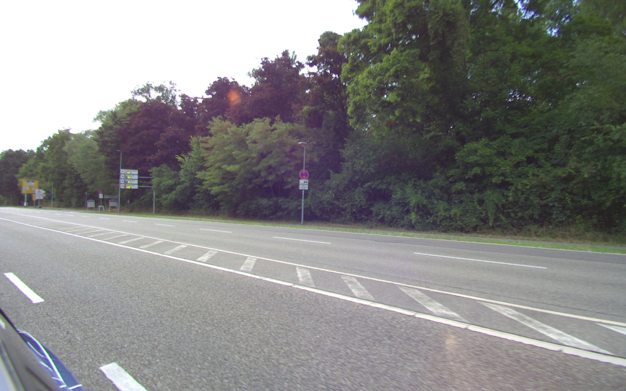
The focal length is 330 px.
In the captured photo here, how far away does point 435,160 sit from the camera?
19869 millimetres

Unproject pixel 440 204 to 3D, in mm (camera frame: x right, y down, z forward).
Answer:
(6459, 433, 16759)

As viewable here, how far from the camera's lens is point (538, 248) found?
9704mm

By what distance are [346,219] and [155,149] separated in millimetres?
37127

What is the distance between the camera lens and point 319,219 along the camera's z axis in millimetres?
26768

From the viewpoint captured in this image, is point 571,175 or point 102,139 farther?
point 102,139

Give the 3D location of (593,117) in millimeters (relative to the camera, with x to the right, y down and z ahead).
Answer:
(11815, -3207, 13973)

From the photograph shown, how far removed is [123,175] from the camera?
44.3 m

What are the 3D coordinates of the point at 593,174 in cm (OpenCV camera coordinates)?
(1053, -78, 1246)

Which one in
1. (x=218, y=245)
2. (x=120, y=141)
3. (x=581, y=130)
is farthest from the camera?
(x=120, y=141)

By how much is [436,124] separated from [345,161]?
294 inches

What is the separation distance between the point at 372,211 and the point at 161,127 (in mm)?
34962

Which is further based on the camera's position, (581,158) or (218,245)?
(581,158)

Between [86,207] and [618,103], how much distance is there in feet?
257

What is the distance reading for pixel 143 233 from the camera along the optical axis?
15.2 m

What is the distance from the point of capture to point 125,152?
144ft

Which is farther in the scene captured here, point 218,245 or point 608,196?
point 608,196

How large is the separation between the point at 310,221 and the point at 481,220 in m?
11.7

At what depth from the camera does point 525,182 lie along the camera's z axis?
577 inches

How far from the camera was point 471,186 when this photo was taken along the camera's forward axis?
53.2 feet

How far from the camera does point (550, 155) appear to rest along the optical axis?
15.4 meters

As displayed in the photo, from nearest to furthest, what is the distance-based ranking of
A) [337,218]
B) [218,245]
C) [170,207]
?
[218,245], [337,218], [170,207]

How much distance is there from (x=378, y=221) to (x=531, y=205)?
25.1 ft
